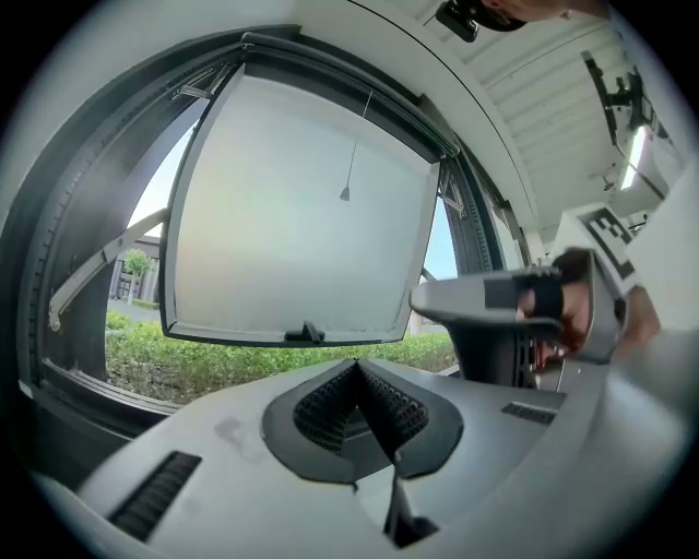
**Note to self: check how much farther the spot at pixel column 430, row 152 is from the camera than the spot at pixel column 314, row 197. (Unit: mm)**
100

**Note to self: check how much farther the spot at pixel column 393, row 247 is from the camera than the spot at pixel column 270, row 313. (Unit: mm)**
166

**Note to self: check how much farther the spot at pixel column 434, row 134 is from the camera than the spot at pixel column 214, row 274. (Unit: mm)**
118

**If I drew a straight line from the spot at pixel column 393, row 247 to the spot at pixel column 270, row 313, how long would it be? (Unit: mm)**
458

**How far away does the spot at pixel column 348, row 143 sit from the point where this was shot? (Unit: mm)**
441

**In three-dimensional space, how far apart are the spot at pixel column 314, row 197 and the spot at pixel column 430, row 152? (Unit: mm)**
507

